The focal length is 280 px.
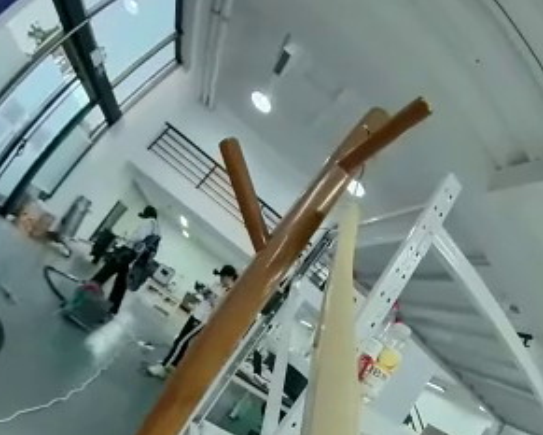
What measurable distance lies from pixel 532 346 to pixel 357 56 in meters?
2.40

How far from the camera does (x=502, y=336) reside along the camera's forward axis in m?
0.56

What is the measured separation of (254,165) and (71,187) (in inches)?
150.70

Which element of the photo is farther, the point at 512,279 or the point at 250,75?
the point at 250,75

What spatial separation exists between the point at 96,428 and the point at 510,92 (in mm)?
2848

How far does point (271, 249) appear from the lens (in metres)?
0.23

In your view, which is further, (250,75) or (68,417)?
(250,75)

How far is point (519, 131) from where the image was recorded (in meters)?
1.08

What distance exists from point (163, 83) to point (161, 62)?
47.7 cm

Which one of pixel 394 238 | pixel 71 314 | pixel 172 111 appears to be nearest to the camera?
pixel 394 238

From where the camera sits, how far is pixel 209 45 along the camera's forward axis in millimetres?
5363

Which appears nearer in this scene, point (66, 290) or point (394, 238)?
point (394, 238)

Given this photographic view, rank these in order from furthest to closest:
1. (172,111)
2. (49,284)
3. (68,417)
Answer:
1. (172,111)
2. (49,284)
3. (68,417)

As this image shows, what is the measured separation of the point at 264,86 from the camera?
555.0 cm

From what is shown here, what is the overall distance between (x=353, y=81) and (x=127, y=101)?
5.25 m

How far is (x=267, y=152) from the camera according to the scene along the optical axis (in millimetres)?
6910

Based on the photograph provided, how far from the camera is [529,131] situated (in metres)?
1.04

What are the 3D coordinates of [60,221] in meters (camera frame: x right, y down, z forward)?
(-4.195, -0.144, 5.184)

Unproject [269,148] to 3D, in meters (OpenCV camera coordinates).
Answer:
(-0.057, -1.650, 6.964)

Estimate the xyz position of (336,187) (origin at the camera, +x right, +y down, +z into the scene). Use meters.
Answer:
(0.056, -0.027, 0.248)

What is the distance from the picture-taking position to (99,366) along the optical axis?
80.73 inches

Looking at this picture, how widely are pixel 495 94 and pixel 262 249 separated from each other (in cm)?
143.6

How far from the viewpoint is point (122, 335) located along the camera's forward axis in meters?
3.04
